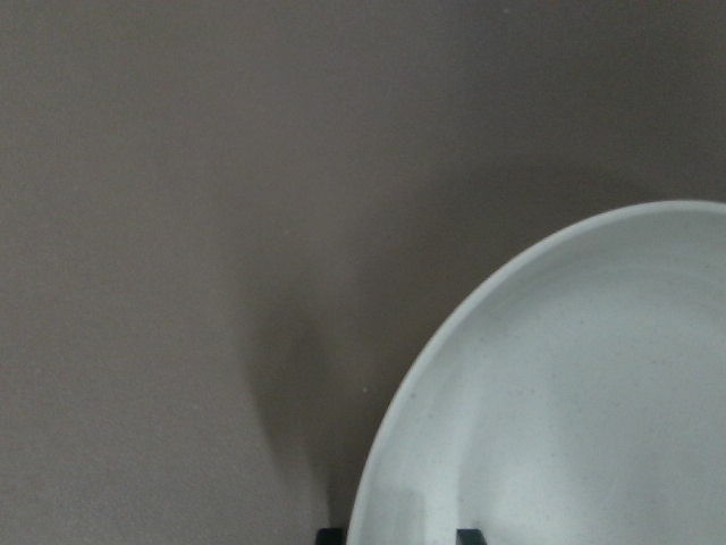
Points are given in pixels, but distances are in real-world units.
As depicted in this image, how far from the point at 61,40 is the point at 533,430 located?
0.568 ft

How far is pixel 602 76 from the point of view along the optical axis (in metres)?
0.169

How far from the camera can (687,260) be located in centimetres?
16.3

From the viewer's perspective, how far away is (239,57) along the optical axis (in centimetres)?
14.7

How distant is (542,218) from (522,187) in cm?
1.2

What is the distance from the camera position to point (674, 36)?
17.4 cm

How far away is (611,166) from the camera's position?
17.1cm

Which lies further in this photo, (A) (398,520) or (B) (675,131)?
(B) (675,131)

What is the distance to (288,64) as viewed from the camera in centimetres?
15.0

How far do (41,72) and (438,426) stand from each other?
0.147 meters

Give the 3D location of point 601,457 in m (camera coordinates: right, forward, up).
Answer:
(0.075, 0.165, -0.057)

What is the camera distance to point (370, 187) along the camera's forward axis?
0.156m

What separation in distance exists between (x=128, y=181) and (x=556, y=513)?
0.160 metres

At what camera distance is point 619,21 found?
170mm

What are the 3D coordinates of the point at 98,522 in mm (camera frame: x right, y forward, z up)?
(-73, 144, -68)

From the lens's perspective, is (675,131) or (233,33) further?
(675,131)

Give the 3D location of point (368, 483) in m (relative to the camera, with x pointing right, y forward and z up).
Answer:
(0.001, 0.153, -0.060)

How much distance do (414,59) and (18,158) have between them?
4.42 inches

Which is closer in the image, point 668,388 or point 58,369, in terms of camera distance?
point 58,369

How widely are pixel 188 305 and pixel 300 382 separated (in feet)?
0.125

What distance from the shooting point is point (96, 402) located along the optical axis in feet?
0.469
